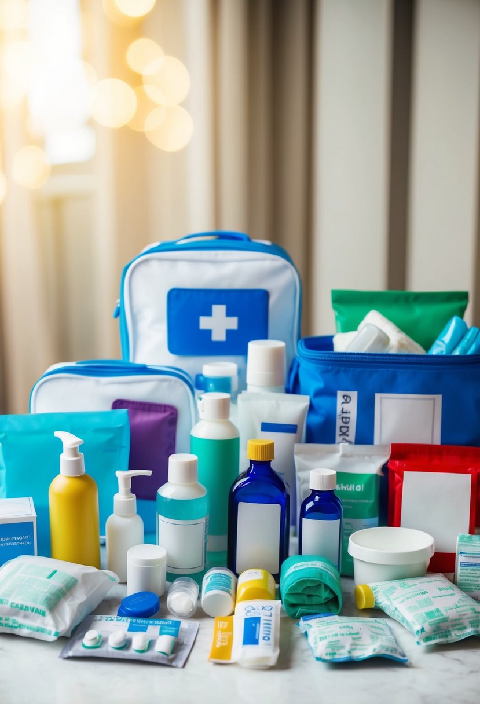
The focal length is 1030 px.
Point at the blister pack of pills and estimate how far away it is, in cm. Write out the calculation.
Position in the image: (134, 639)
Endpoints: (70, 639), (194, 641)
Span in pixels = √((194 − 70)² + (641 − 639)²) = 124 px
True span ≈ 12.0 cm
Depth = focal length × true span ÷ span in pixels = 1030 × 12.0 ÷ 124 = 99.7 cm
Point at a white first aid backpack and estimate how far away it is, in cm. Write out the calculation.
Position in the image: (206, 300)
Endpoints: (115, 315), (300, 286)
Span in pixels = √((300 − 115)² + (315 − 286)²) = 187 px
True span ≈ 24.5 cm
Depth = focal length × true span ÷ span in pixels = 1030 × 24.5 ÷ 187 = 134.9 cm
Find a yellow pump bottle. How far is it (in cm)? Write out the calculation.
Position in the image: (74, 508)
Endpoints: (68, 433), (78, 563)
Span in pixels = √((78 − 68)² + (563 − 433)²) = 130 px
True span ≈ 14.0 cm
Depth = focal length × true span ÷ span in pixels = 1030 × 14.0 ÷ 130 = 110.9 cm
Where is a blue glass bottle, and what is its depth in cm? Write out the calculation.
Position in the image: (259, 514)
Endpoints: (256, 567), (262, 440)
Span in pixels = √((262 − 256)² + (567 − 440)²) = 127 px
True span ≈ 13.6 cm
Depth = focal length × true span ÷ span in pixels = 1030 × 13.6 ÷ 127 = 110.3 cm
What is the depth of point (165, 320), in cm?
136.2
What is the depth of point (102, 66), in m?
1.818
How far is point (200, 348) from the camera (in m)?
1.348
